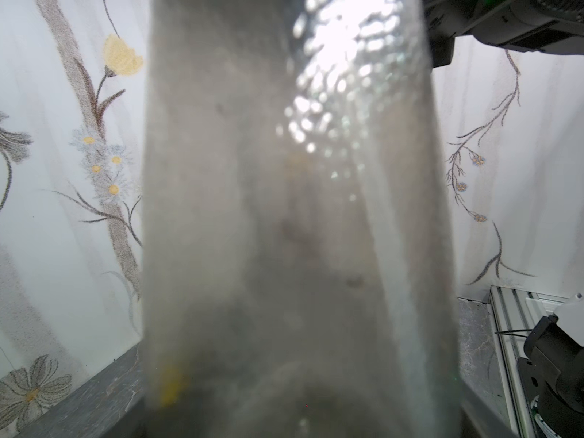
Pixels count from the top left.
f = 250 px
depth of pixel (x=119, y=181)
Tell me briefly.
Seen from the camera, pixel (x=119, y=181) lies at a depth of 58.0 centimetres.
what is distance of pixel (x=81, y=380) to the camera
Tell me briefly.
Looking through the camera, pixel (x=81, y=380) is about 51.1 centimetres away.
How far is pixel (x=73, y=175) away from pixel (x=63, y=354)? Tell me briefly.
The actual distance between pixel (x=73, y=175) and pixel (x=63, y=354) is close to 32.5 centimetres.
